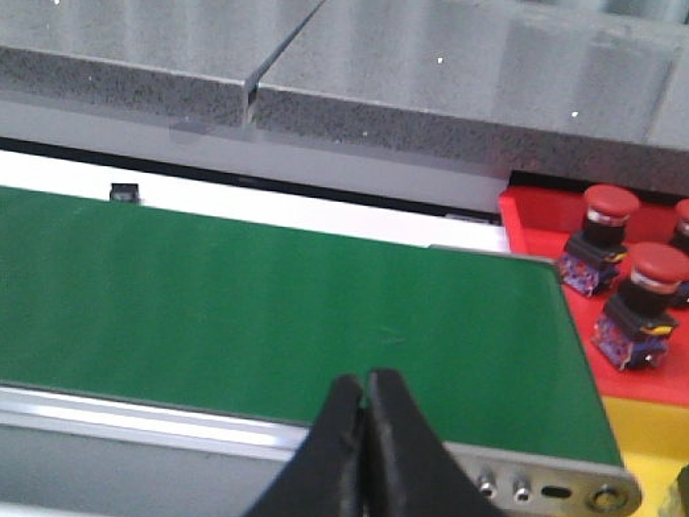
- What's the camera's distance to pixel column 194, row 73 in inches?
- 20.1 inches
- What distance is pixel column 519, row 362 from the camera at in inches?
- 11.9 inches
- Going by depth from the camera, is pixel column 95, row 20 the nearer one relative to pixel column 330, row 300? (yes/no)
- no
- Estimate the distance that separates pixel column 330, row 300 and pixel column 194, row 73. In inches, please.
- 10.7 inches
- Quick one: depth of pixel column 160, row 128 in inches?
- 21.6 inches
